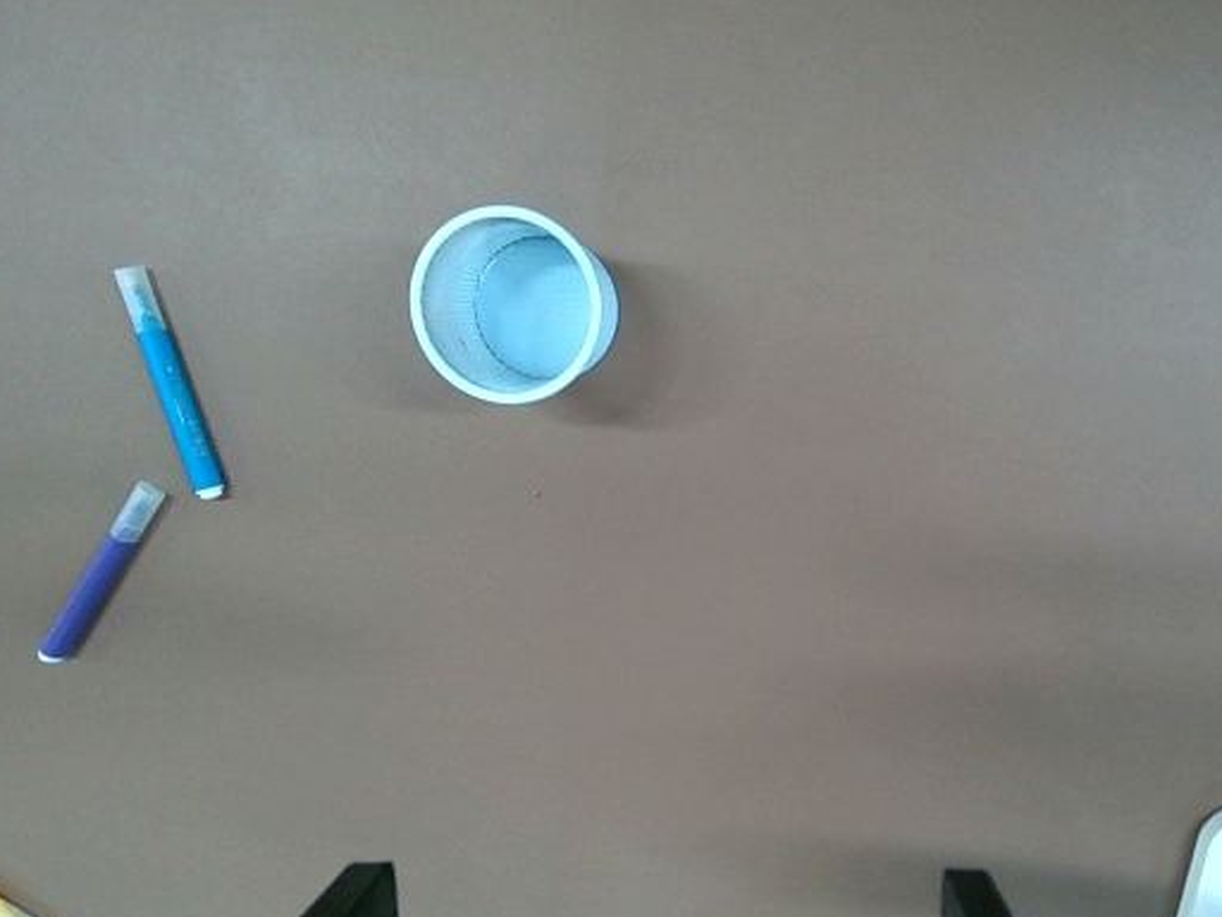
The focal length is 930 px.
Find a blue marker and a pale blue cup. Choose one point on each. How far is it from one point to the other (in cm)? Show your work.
Blue marker: pixel (165, 366), depth ≈ 52.0 cm
Pale blue cup: pixel (514, 302), depth ≈ 51.8 cm
Gap across the image ≈ 20.3 cm
Depth gap = 52.0 - 51.8 = 0.2 cm
Total distance = √(gap across the image² + depth gap²) = √(20.3² + 0.2²) = 20.3 cm
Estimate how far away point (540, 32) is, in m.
0.49
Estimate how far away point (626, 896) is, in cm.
61.9
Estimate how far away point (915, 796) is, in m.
0.60
